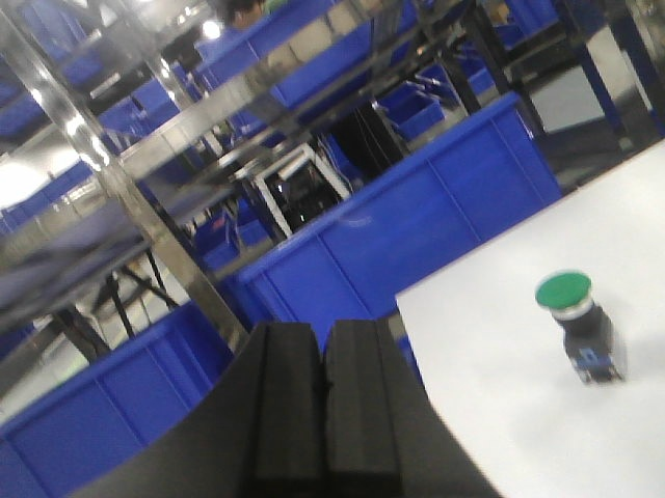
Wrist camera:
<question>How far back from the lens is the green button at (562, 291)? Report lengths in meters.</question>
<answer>The depth is 0.358 m.</answer>
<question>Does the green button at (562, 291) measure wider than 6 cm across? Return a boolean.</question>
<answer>False</answer>
